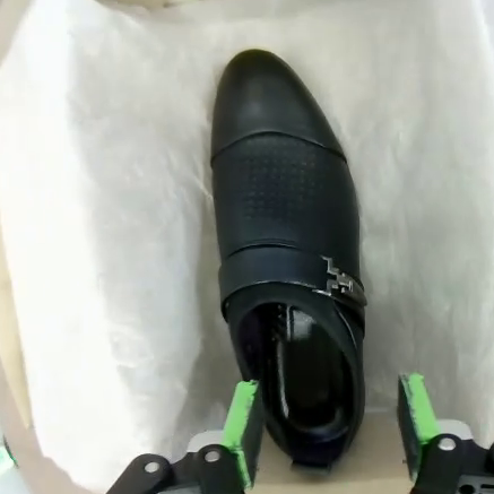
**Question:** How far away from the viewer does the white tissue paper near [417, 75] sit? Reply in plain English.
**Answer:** About 24.3 cm from the camera.

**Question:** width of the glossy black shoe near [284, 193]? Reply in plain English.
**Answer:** roughly 7.5 cm

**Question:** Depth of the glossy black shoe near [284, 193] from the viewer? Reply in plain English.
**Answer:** I'd estimate 21.4 cm.

